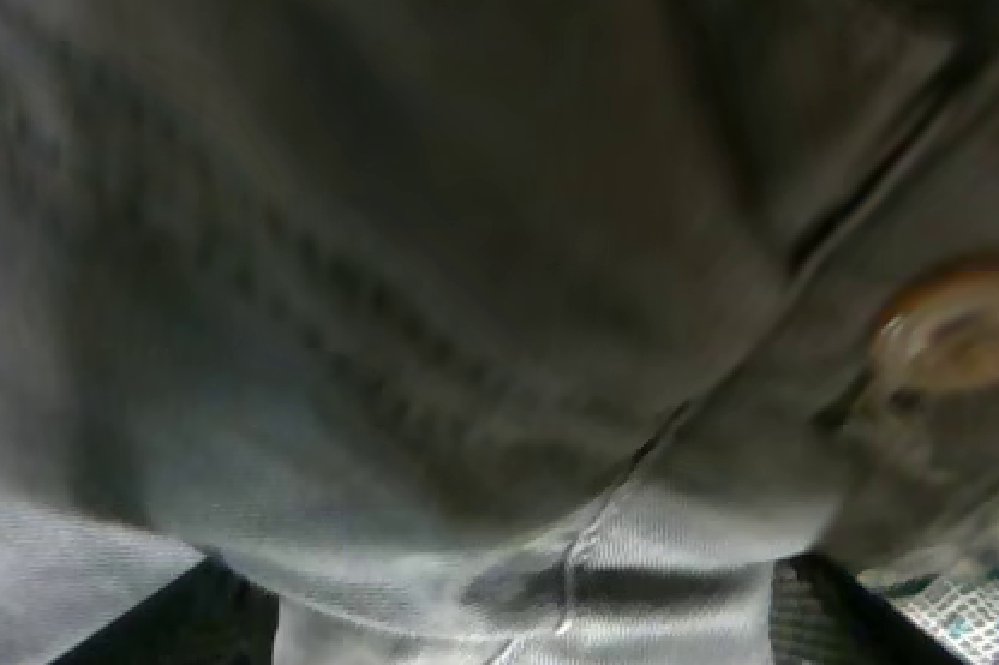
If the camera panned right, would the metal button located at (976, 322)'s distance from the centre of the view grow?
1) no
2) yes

1

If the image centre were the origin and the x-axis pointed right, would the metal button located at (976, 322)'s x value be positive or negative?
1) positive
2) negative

1

